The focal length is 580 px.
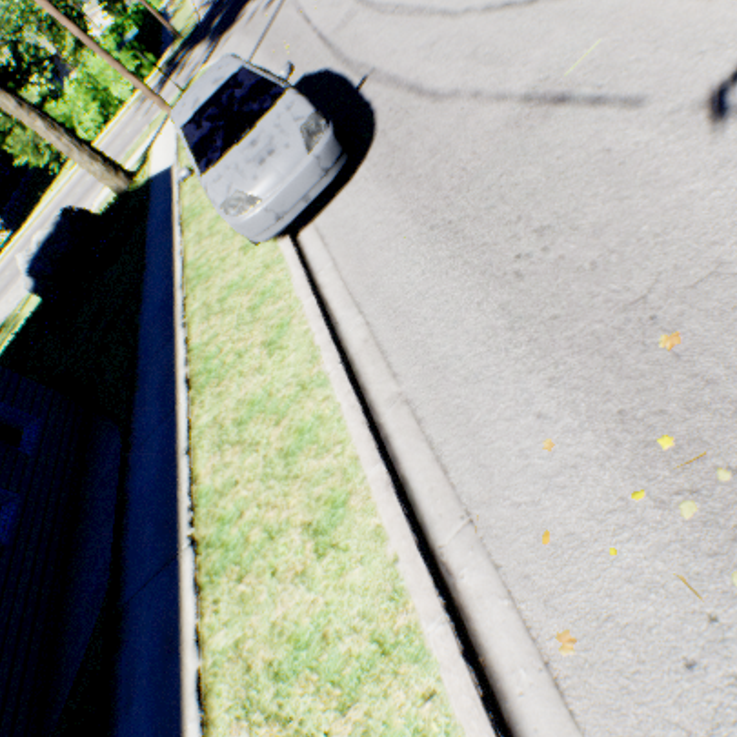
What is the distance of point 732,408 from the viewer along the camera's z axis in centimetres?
287

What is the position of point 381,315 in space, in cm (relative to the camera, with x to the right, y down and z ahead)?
(14, -51, 556)

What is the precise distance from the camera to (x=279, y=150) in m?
7.20

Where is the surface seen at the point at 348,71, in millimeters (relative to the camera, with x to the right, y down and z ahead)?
(-316, -5124, 9981)

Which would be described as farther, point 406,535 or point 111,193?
point 111,193

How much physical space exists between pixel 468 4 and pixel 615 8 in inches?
123

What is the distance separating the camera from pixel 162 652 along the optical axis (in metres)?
5.08

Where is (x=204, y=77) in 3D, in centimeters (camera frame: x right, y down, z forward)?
(-245, -443, 897)

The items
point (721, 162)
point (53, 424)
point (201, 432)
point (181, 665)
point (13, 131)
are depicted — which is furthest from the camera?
point (13, 131)

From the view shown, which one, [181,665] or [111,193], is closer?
[181,665]

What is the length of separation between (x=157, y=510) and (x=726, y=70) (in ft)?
21.5

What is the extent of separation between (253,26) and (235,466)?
18.0 m

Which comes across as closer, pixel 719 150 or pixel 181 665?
pixel 719 150

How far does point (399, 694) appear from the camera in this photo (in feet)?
10.9

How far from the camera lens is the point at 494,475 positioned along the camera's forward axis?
12.3 feet

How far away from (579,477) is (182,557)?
12.8ft

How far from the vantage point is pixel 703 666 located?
246 centimetres

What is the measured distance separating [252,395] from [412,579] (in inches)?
125

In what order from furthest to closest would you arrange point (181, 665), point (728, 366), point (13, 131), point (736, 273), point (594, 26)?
point (13, 131)
point (594, 26)
point (181, 665)
point (736, 273)
point (728, 366)

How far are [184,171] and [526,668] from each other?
7585mm

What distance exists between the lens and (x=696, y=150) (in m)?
3.86

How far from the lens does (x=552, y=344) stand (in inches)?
154

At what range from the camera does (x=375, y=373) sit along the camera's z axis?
203 inches
